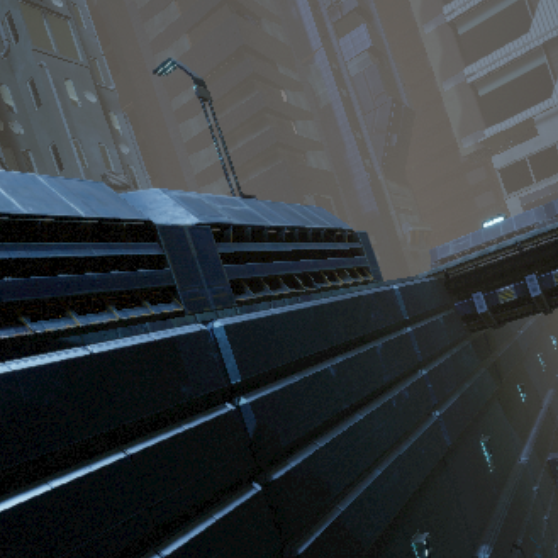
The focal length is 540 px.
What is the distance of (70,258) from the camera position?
5610mm

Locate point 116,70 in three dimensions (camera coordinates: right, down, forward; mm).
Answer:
(-13432, -16882, 48485)

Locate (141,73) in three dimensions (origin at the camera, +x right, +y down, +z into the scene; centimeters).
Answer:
(-1144, -1679, 4890)

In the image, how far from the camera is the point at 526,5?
165 feet

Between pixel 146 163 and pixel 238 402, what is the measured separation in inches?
1727

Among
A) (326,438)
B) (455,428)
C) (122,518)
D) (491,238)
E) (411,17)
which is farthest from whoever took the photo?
(411,17)

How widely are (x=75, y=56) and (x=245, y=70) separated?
771 inches

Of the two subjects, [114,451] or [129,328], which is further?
[129,328]

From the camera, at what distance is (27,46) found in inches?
1004

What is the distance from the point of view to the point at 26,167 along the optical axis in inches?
979

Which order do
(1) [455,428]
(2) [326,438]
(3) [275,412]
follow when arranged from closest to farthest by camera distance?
(3) [275,412]
(2) [326,438]
(1) [455,428]

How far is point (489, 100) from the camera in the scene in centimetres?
5212

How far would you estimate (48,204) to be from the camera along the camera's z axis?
5.85 meters

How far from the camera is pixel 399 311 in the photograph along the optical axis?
11.0 metres

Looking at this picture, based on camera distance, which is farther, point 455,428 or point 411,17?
point 411,17

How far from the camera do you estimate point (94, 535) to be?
4.12 meters

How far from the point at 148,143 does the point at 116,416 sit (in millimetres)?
45049

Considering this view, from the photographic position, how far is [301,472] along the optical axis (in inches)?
256

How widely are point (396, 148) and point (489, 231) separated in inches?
1094

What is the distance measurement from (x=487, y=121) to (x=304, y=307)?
52360mm

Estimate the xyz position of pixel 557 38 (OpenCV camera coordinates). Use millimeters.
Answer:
(24032, -20292, 48946)

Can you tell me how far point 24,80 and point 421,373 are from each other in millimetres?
22966
